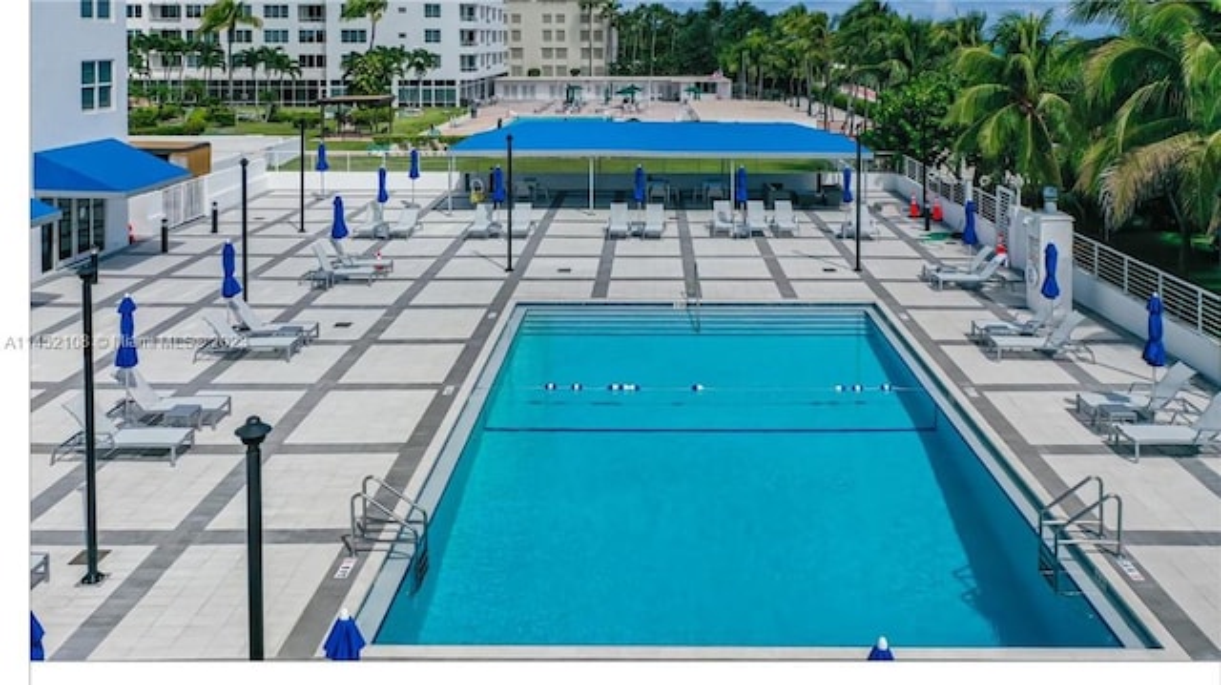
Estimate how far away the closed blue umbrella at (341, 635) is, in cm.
921.1
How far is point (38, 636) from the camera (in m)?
9.359
